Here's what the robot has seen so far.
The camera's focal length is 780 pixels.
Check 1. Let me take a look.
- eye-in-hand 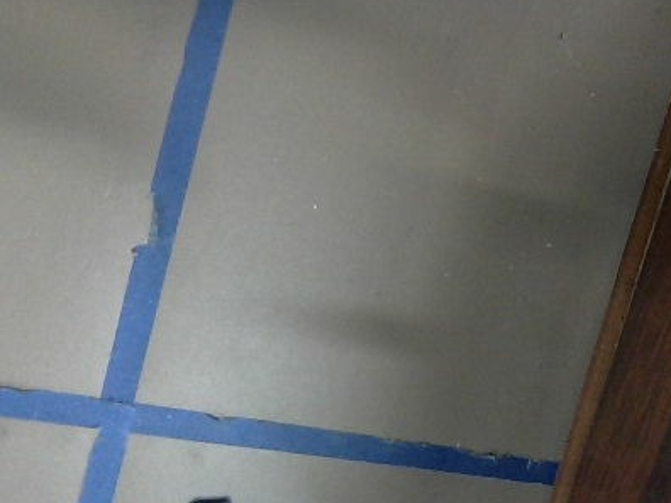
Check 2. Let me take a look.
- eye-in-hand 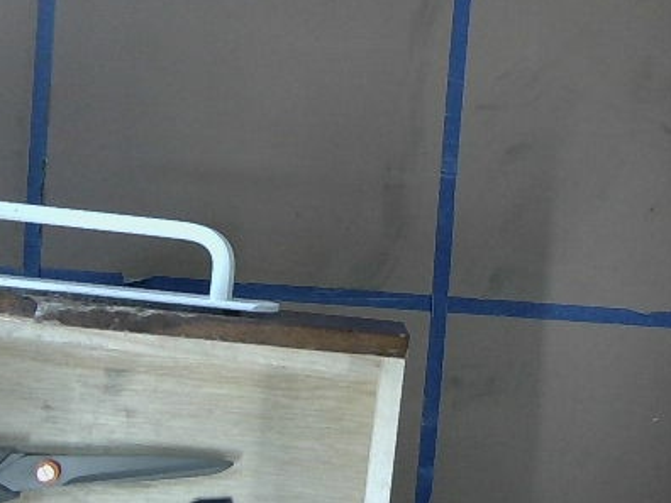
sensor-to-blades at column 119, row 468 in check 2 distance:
369mm
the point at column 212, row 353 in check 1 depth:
254mm
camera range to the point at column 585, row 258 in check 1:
273mm
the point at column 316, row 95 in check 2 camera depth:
468mm
